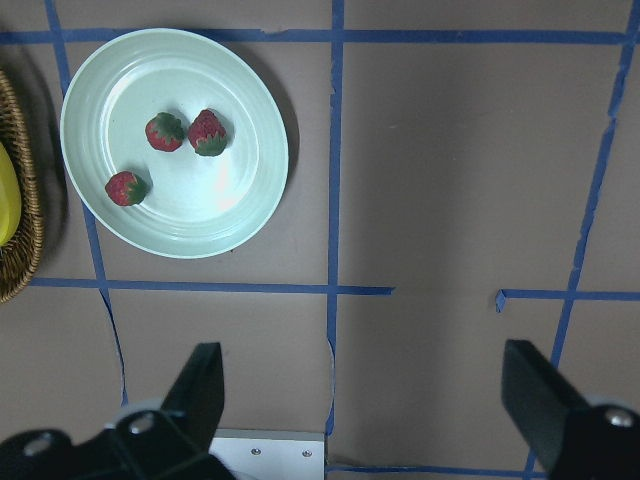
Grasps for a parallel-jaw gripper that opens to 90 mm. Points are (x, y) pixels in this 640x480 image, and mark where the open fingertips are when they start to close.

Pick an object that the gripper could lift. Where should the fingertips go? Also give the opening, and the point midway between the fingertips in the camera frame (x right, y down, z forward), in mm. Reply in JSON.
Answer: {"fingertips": [[155, 100], [185, 158]], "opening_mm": 54, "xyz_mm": [-138, -95, 411]}

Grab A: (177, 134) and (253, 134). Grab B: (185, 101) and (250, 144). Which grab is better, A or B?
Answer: B

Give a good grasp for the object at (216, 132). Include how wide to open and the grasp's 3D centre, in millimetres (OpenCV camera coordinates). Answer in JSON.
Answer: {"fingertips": [[205, 158], [218, 104]], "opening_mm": 49, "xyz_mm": [-102, -94, 411]}

